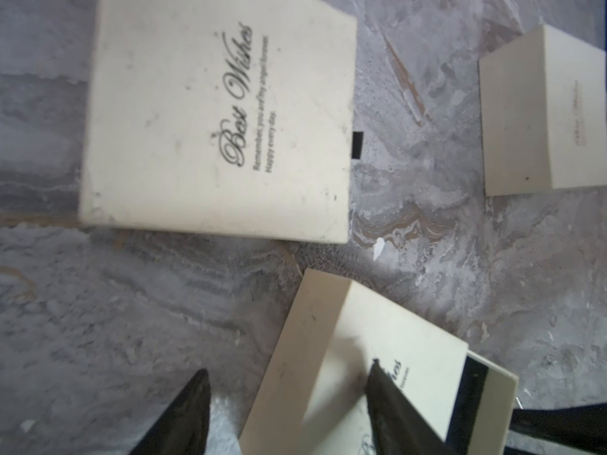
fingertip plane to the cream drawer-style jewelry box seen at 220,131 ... 1.6 cm
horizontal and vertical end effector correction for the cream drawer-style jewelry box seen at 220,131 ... 2.0 cm left / 7.9 cm up
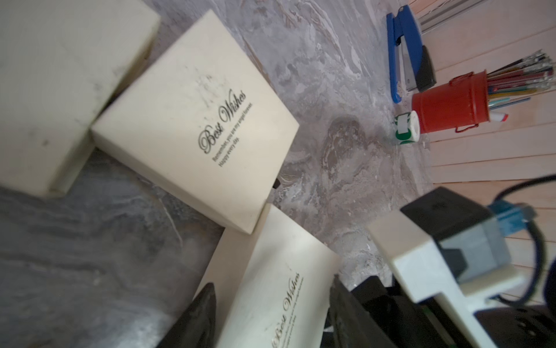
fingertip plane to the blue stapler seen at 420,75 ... 29.9 cm
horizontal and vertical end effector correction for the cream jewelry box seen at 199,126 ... 3.5 cm left / 6.6 cm up
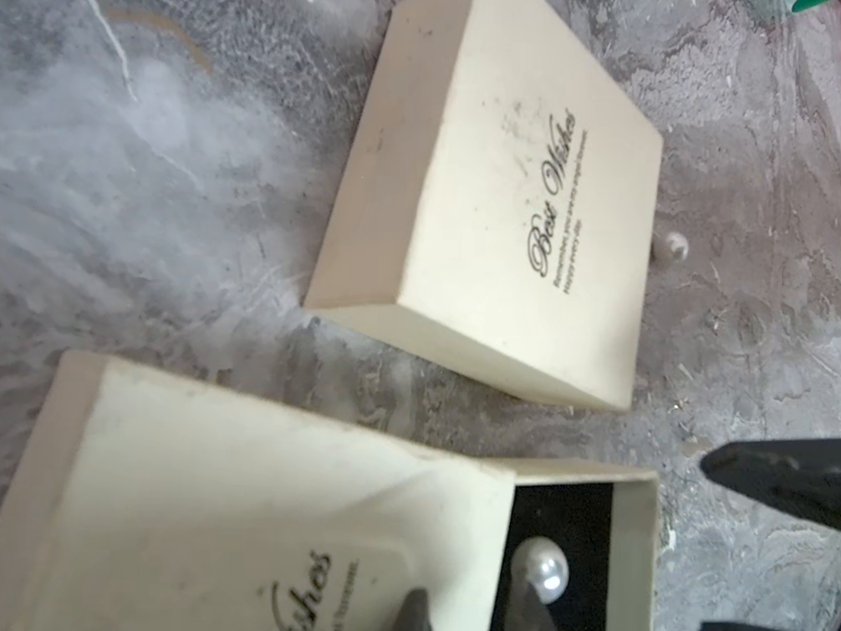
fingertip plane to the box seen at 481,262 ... 4.0 cm
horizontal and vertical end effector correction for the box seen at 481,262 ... 0.2 cm right / 4.2 cm up
